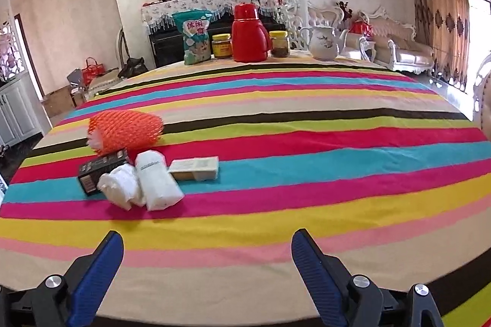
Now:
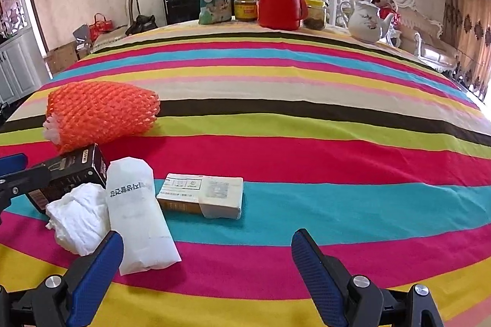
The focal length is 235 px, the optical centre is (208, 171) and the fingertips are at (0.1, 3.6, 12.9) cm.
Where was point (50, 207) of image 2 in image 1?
[104, 175]
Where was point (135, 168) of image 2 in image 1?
[154, 155]
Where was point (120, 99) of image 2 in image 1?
[138, 120]
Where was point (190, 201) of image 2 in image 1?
[187, 171]
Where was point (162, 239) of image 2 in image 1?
[174, 187]
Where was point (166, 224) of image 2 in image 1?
[174, 181]
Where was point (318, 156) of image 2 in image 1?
[269, 143]
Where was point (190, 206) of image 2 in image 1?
[187, 175]
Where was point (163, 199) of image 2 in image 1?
[171, 172]
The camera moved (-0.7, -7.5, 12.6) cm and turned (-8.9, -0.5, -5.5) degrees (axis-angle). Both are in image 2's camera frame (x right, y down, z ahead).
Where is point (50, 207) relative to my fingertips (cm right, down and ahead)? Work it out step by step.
Same point in image 1: (104, 175)
Lens distortion: too large to triangulate
Depth by eye ~ 14.2 cm
Right of the camera ~ -11.5 cm
Down from the camera ~ 2.6 cm
Offset = (right, down, depth) - fingertips = (-11.5, 2.6, 14.2) - (0.1, 3.6, 12.9) = (-11.6, -1.0, 1.3) cm
Between the fingers? no
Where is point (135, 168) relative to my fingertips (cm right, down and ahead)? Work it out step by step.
Same point in image 1: (154, 155)
Lens distortion: small
Corrected for the turn = (154, 155) rotated by (8.9, 0.5, 5.5) degrees = (158, 113)
Shift in y = 113 - 168 = -55 px
Pixels from centre = 113 - 171 = -58 px
Depth = (focal length * move down - pixels from centre * move ahead) / shift = (235 * (-7.5) - (-58) * 12.6) / (-55) = (-1762.5 - (-730.8)) / (-55) = -1031.7 / (-55) = 18.8 cm
Right of the camera ~ -6.0 cm
Down from the camera ~ -0.3 cm
Offset = (right, down, depth) - fingertips = (-6.0, -0.3, 18.8) - (0.1, 3.6, 12.9) = (-6.1, -3.9, 5.9) cm
Between the fingers? no
